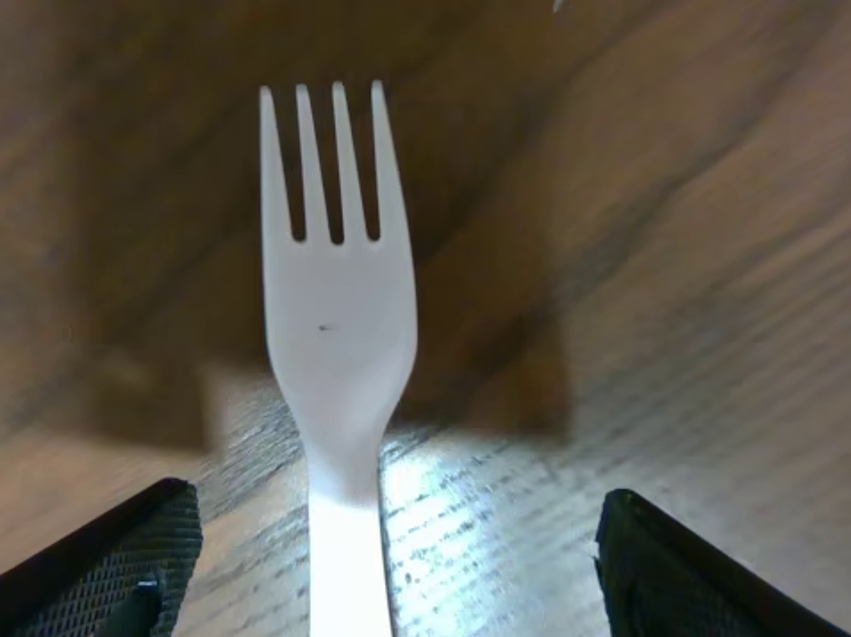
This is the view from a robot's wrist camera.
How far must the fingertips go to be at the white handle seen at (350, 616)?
32 mm.
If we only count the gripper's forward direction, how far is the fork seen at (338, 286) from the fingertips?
20 mm.
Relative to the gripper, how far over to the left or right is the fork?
10 mm to the left.
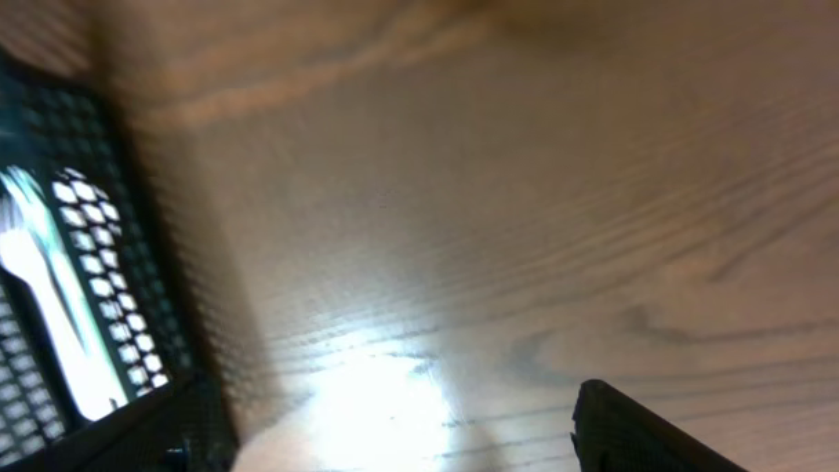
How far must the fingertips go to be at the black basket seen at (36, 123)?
220 mm.
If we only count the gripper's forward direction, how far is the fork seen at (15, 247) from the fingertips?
182 mm.
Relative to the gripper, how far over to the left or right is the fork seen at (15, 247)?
241 mm to the left.
